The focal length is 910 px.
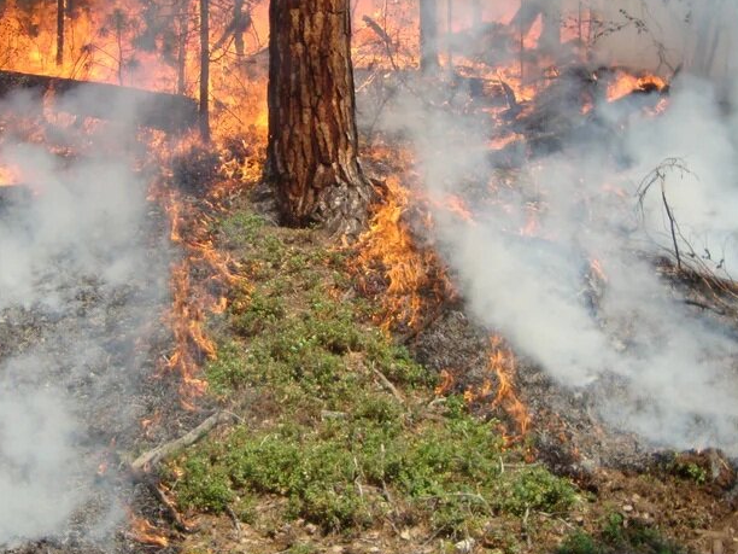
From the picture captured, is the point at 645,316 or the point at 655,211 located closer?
the point at 645,316

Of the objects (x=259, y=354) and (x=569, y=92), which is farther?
(x=569, y=92)

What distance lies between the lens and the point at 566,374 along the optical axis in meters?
6.40

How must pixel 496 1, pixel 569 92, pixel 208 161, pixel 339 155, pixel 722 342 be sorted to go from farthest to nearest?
pixel 496 1, pixel 569 92, pixel 208 161, pixel 339 155, pixel 722 342

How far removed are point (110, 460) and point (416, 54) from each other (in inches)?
470

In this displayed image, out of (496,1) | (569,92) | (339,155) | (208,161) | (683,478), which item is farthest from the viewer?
(496,1)

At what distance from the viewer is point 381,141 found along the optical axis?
1093 centimetres

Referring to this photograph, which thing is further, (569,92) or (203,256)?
(569,92)

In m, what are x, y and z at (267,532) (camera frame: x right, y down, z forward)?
(-0.56, 1.37, 5.06)

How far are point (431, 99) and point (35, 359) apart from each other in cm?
763

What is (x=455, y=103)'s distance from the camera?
1278cm

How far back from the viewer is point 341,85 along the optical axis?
8.18m

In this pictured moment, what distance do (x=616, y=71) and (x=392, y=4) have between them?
6.96 metres

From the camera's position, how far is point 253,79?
45.1ft

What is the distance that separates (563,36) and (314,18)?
11.0 metres

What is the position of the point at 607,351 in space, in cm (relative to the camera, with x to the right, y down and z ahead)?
(164, 50, 659)

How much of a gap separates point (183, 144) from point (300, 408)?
20.4 ft

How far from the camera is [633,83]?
1332cm

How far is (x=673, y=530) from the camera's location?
17.0ft

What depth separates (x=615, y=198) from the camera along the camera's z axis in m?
9.06

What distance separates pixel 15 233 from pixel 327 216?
108 inches

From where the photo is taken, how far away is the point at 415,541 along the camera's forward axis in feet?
16.5

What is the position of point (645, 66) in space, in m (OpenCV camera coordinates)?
(4.81, -3.68, 16.07)
